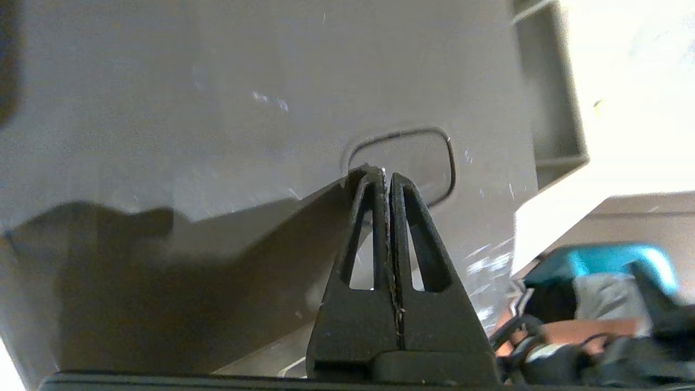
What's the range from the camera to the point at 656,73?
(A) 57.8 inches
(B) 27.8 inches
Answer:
B
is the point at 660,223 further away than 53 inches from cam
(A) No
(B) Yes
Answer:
A
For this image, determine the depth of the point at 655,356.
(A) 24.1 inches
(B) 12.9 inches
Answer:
B
